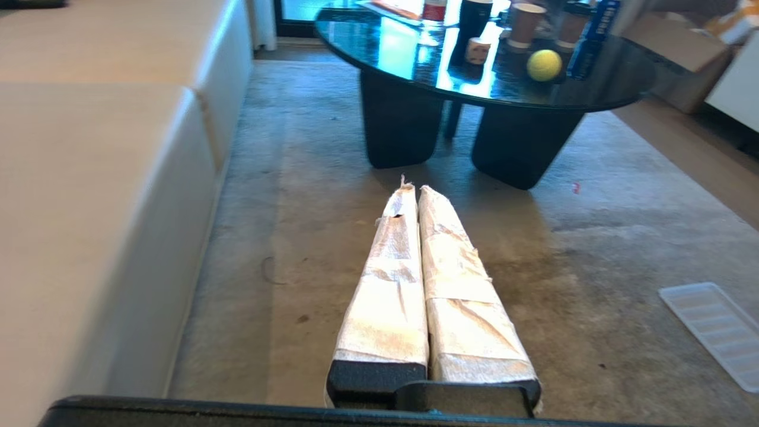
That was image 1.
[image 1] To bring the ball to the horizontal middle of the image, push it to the left.
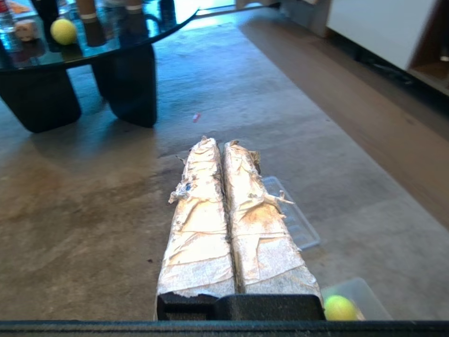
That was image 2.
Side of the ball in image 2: left.
